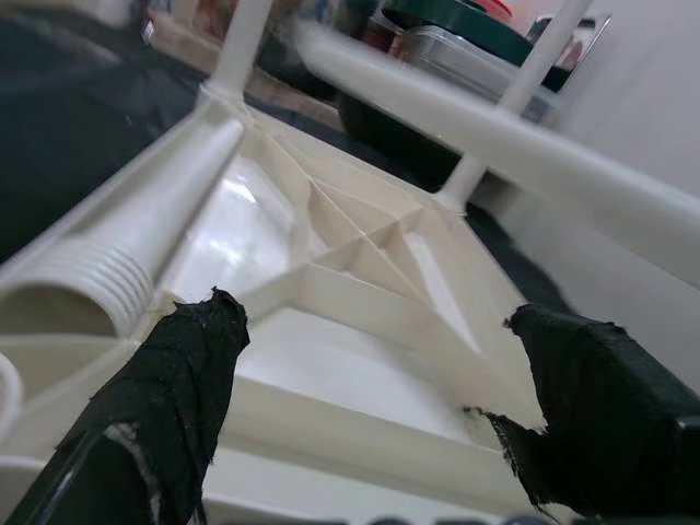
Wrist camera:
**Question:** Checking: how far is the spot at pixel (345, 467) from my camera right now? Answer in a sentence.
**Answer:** The spot at pixel (345, 467) has a depth from the camera of 18.6 centimetres.

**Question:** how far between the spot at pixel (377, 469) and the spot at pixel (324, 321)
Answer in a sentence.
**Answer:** distance from the spot at pixel (377, 469) to the spot at pixel (324, 321) is roughly 11.7 centimetres

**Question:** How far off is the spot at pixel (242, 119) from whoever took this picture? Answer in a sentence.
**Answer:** The spot at pixel (242, 119) is at a depth of 51.5 centimetres.

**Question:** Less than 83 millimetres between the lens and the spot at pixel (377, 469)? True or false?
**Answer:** False.

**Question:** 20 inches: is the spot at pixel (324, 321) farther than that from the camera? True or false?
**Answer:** False.

